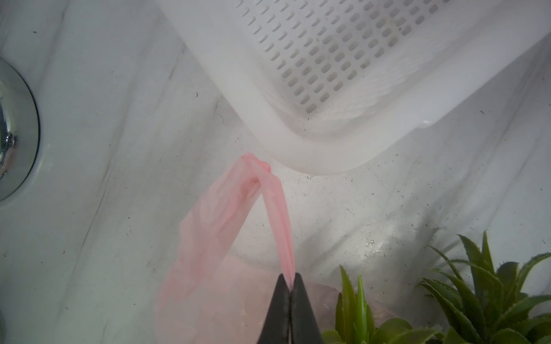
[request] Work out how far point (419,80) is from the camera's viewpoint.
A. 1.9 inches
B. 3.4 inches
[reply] B
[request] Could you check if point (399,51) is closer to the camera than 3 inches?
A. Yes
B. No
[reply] B
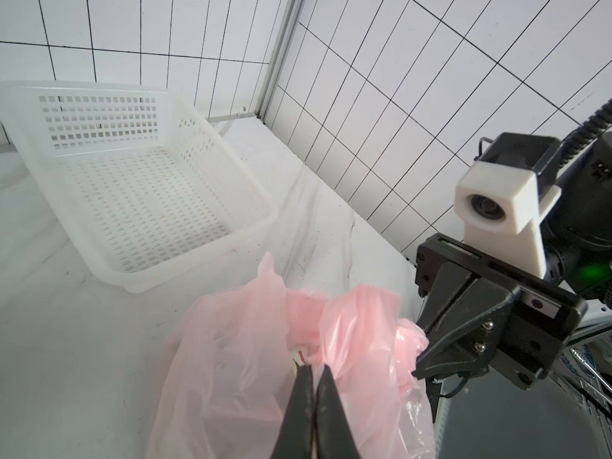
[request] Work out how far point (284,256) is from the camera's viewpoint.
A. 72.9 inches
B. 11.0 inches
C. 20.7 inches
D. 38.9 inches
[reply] C
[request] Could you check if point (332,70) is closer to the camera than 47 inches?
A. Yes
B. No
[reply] A
